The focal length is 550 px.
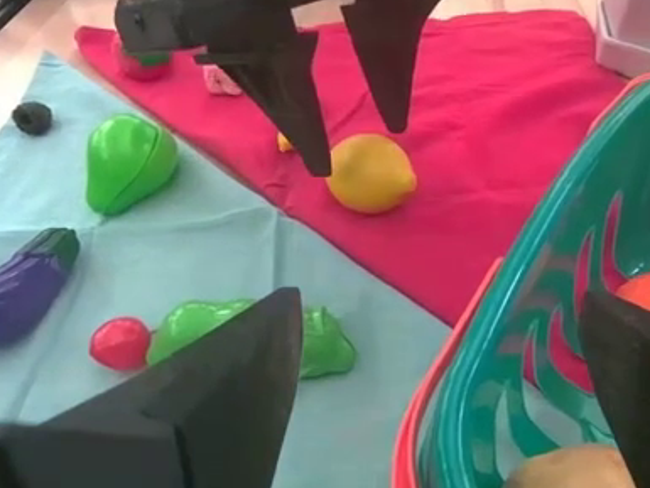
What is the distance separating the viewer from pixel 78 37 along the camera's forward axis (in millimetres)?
503

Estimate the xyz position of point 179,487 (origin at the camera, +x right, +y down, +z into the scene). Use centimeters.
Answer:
(-1.6, 2.7, 6.4)

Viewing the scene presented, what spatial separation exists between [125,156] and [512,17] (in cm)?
32.2

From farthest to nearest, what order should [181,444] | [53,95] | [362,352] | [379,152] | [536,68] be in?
[53,95]
[536,68]
[379,152]
[362,352]
[181,444]

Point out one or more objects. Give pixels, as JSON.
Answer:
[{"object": "tupperware", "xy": [606, 171]}]

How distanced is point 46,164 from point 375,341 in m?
0.268

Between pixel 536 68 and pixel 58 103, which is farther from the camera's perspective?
pixel 58 103

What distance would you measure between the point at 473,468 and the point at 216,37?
16.5 centimetres

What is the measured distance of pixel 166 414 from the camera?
6.4 cm

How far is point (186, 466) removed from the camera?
2.56 inches

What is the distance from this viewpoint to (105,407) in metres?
0.066

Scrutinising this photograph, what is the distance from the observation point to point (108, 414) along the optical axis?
6.4cm

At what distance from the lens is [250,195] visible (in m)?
0.331

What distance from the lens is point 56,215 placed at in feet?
1.153

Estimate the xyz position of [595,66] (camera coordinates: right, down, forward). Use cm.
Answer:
(19.4, -12.8, 37.4)

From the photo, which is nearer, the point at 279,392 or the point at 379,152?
the point at 279,392

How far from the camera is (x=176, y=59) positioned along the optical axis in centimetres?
46.5

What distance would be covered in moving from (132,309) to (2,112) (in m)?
0.266
